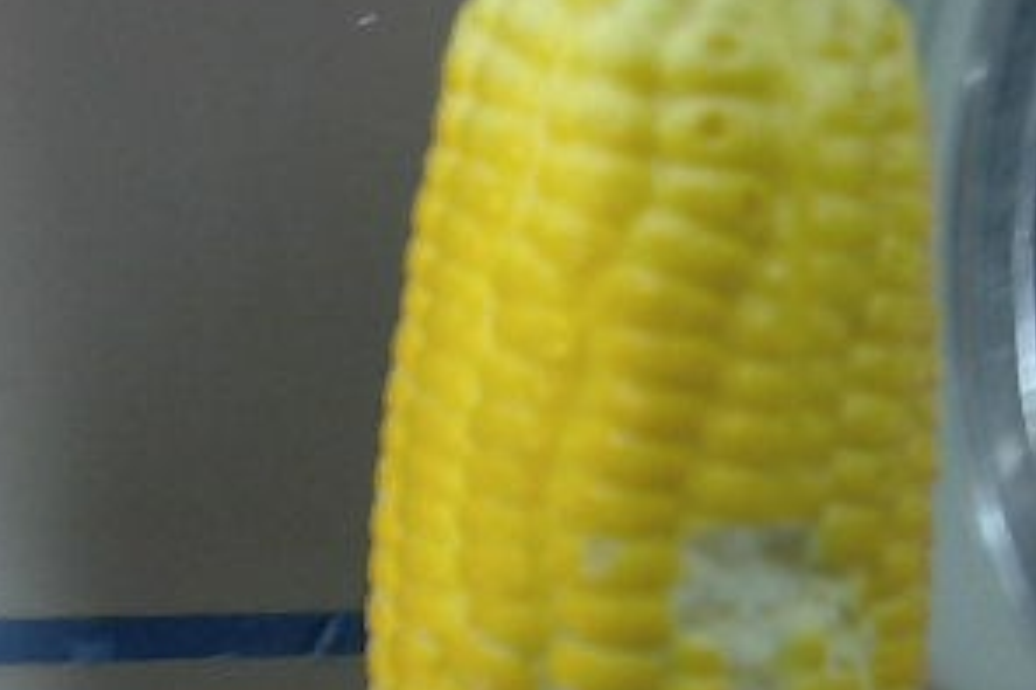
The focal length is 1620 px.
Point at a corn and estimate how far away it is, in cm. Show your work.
Location: (649, 586)
Edge pixels: (386, 417), (928, 437)
Size in the image = √((928 − 386)² + (437 − 417)²) = 542 px
True size ≈ 4.6 cm
Depth = focal length × true size ÷ size in the image = 1620 × 4.6 ÷ 542 = 13.7 cm
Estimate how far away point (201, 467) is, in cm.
35.5
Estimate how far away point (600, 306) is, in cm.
12.6
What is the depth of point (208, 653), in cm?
35.8
